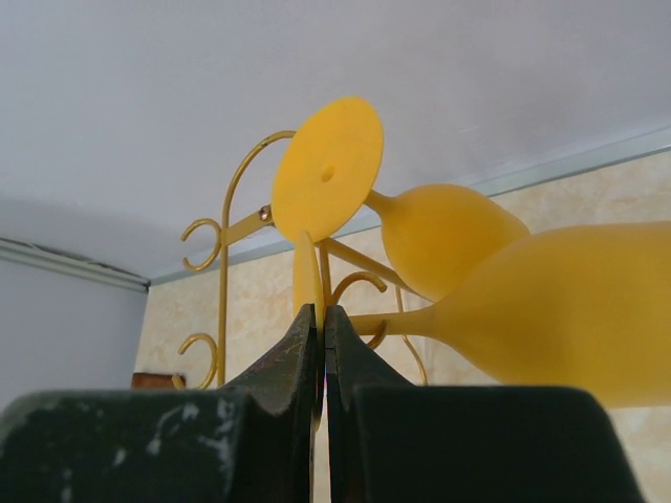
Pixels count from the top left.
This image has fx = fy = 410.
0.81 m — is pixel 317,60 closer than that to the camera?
yes

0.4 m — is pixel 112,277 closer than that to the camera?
no

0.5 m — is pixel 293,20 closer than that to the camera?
yes

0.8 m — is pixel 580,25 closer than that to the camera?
yes

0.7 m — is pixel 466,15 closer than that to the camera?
yes

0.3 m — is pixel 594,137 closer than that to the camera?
no

